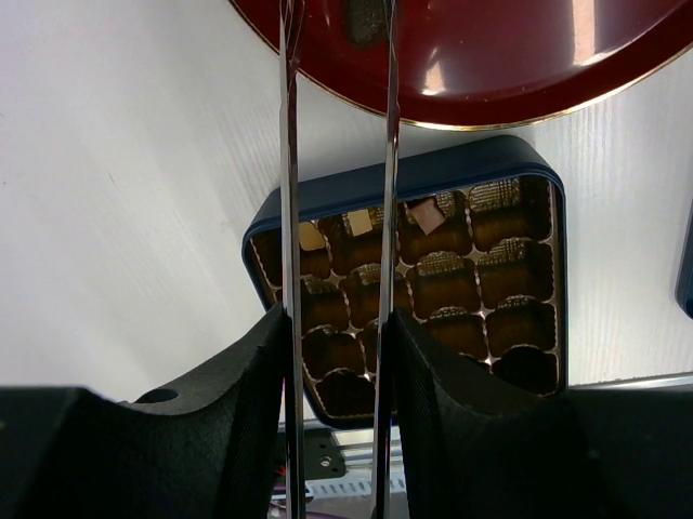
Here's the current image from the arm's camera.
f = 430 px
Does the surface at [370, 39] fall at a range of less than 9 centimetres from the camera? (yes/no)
no
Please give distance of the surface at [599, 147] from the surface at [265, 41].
approx. 20.4 centimetres
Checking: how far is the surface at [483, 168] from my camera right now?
approx. 22.3 centimetres
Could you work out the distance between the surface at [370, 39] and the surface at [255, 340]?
approx. 18.4 centimetres
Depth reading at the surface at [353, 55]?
approx. 23.7 centimetres
